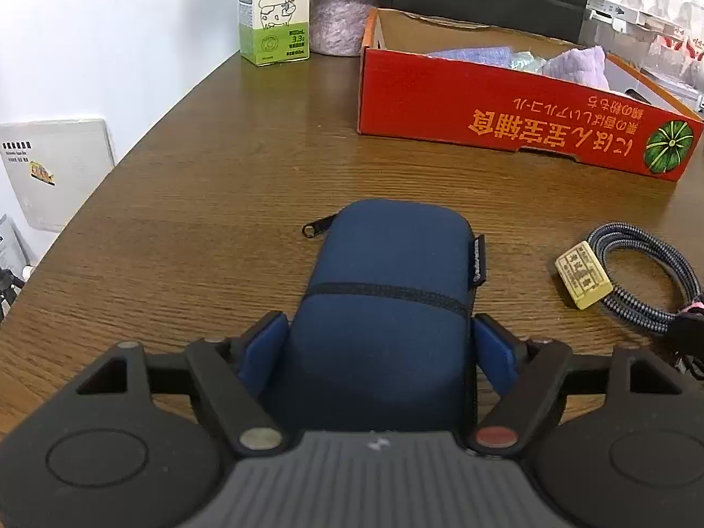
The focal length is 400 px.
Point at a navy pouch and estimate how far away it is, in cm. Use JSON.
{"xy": [378, 348], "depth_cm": 12.9}
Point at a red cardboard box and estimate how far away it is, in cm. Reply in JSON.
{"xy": [635, 127], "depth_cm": 29.3}
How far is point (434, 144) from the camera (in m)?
0.314
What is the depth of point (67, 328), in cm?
14.7
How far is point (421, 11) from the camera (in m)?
0.459
